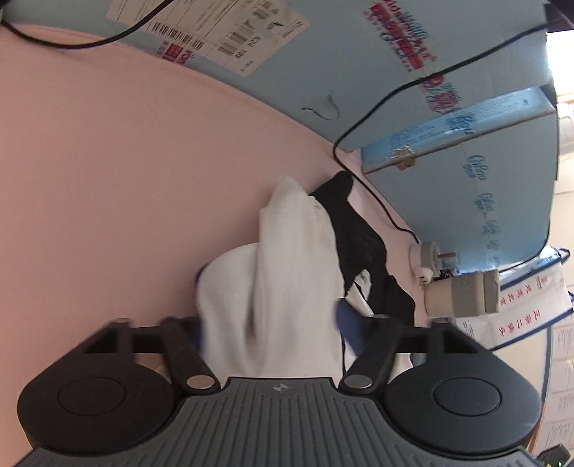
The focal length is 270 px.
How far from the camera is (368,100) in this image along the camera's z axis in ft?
0.707

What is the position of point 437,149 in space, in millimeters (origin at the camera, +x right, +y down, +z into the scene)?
(184, -104, 258)

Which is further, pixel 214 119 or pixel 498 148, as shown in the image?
pixel 498 148

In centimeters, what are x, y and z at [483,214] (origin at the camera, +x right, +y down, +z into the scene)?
(33.0, -4.0, 33.7)

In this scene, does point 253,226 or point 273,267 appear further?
point 253,226

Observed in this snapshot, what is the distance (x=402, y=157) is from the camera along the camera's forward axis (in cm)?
29.0

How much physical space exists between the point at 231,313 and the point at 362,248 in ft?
0.617

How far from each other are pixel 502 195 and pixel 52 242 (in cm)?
48.5

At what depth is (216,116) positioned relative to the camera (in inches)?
7.35

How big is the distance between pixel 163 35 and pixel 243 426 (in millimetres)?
220

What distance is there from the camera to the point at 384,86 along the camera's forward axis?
195 mm

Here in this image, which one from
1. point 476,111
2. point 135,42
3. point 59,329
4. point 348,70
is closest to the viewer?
point 59,329

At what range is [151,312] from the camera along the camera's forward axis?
0.134 meters

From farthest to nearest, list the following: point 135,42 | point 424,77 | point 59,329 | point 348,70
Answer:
point 348,70 > point 424,77 > point 135,42 > point 59,329

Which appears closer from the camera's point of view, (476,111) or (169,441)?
(169,441)

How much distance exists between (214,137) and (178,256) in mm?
91

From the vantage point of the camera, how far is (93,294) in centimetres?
11.3

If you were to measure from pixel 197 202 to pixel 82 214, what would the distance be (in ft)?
0.245

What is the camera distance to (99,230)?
0.121 metres

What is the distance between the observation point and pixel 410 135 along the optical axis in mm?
287

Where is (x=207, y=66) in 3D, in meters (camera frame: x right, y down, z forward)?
(-0.057, -0.137, 0.175)

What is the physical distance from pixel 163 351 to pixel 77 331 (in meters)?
0.074

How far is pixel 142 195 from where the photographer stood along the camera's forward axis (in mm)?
141
